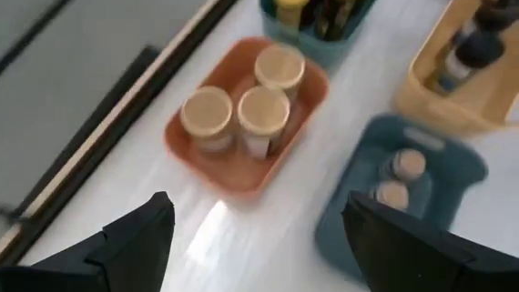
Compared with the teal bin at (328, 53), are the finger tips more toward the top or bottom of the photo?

bottom

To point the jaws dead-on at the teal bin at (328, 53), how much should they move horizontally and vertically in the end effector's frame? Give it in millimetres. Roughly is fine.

128 to the right and 51 up

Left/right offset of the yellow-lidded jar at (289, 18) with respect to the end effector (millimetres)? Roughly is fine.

71 to the right

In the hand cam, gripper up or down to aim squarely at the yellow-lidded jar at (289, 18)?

up

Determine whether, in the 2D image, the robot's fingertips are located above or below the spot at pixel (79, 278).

above

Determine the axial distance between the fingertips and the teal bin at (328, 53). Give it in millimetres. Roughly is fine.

349

